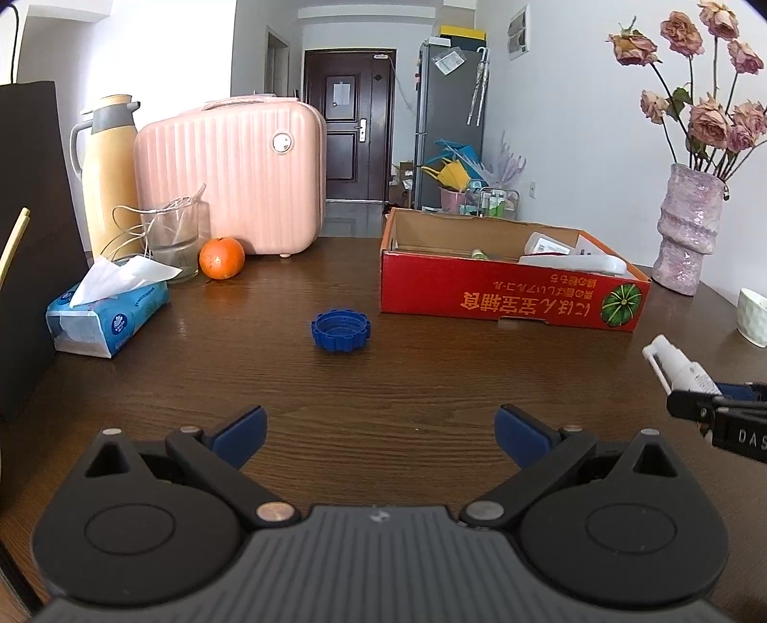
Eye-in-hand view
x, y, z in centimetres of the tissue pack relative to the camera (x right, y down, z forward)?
(-26.1, 0.0, 26.6)
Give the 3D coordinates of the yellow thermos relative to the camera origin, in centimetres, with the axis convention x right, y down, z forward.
(-45.0, -24.1, 42.6)
